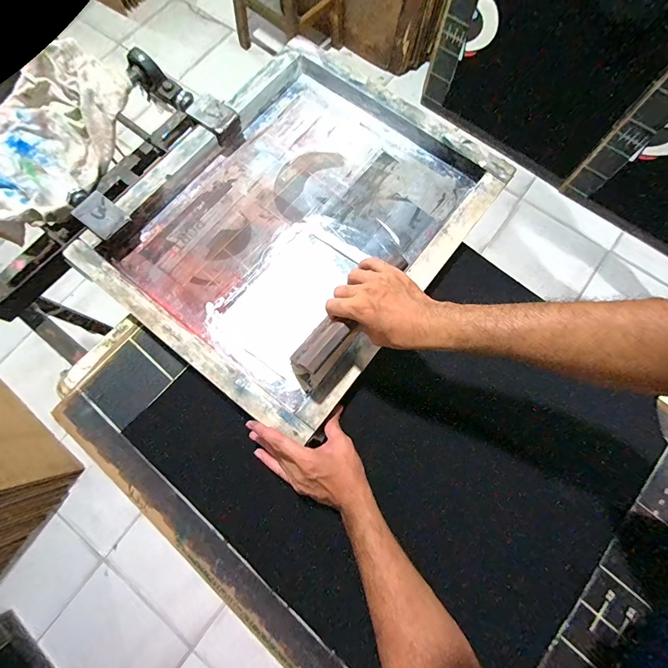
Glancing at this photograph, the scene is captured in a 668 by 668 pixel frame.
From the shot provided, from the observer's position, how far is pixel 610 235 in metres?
1.40

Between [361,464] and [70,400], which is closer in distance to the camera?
[361,464]

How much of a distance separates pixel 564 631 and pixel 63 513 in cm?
141.4

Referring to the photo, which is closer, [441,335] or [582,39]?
[441,335]

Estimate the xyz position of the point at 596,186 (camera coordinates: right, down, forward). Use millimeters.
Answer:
(1045, -588, 1361)

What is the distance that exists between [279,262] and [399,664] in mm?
498

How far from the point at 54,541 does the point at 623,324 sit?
5.285 feet

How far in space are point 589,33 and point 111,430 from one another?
1.63 m

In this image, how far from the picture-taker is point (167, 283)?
0.54m

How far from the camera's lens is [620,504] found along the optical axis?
1.562 feet

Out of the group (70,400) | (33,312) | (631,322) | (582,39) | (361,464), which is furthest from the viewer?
(582,39)

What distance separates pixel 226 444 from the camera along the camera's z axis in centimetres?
50.5

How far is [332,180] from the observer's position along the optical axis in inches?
23.26

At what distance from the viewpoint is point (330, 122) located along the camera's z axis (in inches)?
24.50

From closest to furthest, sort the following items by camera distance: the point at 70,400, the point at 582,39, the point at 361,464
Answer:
the point at 361,464 → the point at 70,400 → the point at 582,39

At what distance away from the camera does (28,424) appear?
1.20 metres

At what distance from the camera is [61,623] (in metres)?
1.11

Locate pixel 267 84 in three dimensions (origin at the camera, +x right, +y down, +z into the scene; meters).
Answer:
(-0.119, -0.448, 0.615)

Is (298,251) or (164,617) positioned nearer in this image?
(298,251)

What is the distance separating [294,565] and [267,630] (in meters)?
0.07

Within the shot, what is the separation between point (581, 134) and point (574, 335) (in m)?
1.40

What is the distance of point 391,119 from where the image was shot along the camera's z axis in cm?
60.9

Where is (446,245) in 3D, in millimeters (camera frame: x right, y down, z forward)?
(174, -136, 528)
